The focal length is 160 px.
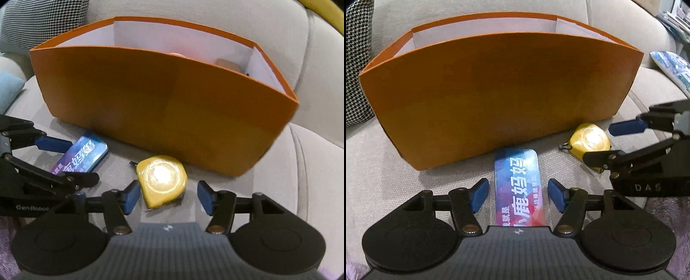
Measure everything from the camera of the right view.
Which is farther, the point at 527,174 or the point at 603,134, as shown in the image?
the point at 603,134

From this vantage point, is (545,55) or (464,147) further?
(464,147)

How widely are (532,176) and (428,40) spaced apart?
268 millimetres

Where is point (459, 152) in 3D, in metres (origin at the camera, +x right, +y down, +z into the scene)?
(-0.054, 0.009, 0.141)

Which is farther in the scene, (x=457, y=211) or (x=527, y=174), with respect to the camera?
(x=527, y=174)

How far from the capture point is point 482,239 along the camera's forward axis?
0.052 metres

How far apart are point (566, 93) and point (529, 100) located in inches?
1.44

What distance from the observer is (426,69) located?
73 millimetres

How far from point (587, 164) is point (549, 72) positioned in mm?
101

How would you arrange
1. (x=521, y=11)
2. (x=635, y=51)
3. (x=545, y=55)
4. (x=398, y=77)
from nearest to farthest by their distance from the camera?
(x=398, y=77)
(x=545, y=55)
(x=635, y=51)
(x=521, y=11)

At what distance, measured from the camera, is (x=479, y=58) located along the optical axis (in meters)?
0.083

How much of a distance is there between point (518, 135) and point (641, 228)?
0.130m

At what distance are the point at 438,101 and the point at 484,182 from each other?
72mm

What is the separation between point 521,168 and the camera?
0.144 m

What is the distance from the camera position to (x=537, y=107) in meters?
0.135

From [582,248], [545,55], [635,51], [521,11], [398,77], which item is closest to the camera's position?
[582,248]

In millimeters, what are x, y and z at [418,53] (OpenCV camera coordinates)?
(-53, -48, 64)

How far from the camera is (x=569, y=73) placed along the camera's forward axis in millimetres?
116

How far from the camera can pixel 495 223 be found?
127 millimetres

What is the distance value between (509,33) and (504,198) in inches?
4.79

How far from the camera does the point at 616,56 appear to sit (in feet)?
0.387

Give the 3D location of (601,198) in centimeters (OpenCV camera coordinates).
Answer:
(5.5, 3.6, 9.1)

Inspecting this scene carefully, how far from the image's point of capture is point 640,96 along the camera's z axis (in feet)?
0.931
